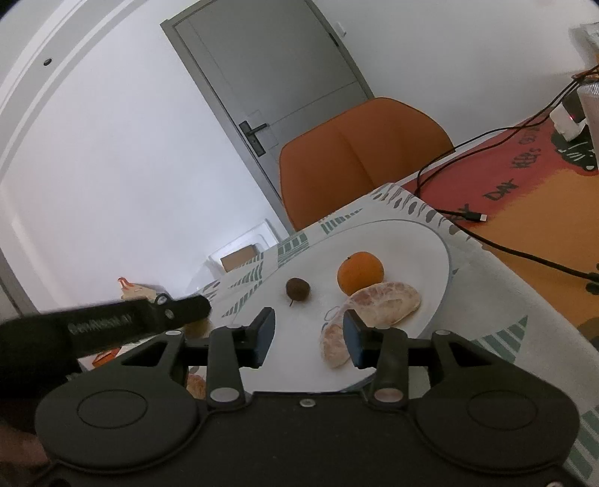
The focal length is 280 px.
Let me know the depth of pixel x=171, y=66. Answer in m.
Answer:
1.34 m
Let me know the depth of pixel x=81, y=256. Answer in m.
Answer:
1.72 m
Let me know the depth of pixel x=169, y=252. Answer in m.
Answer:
1.78 m
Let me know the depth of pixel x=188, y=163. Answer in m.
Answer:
1.59 m
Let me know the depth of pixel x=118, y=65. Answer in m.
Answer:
1.27 m
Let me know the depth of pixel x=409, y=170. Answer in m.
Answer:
0.70 m
